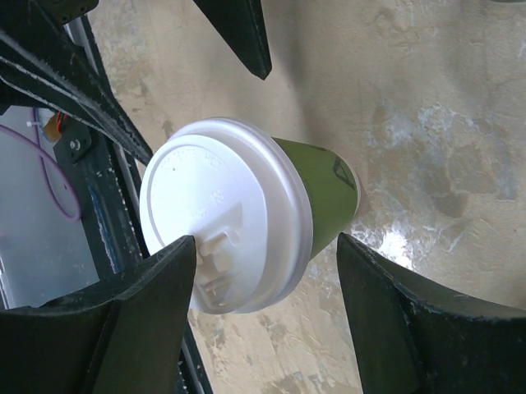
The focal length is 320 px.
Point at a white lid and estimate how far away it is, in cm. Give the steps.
Location: (219, 185)
Endpoints: (170, 140), (286, 294)
Apparent size = √((286 − 170)² + (294 − 140)²) = 193 px
True size ≈ 8.2 cm
Distance from the camera = focal length × true size ÷ apparent size = 320 × 8.2 ÷ 193 = 13.6 cm
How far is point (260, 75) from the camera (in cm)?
18.7
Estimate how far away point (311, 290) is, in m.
0.254
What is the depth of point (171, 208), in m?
0.145
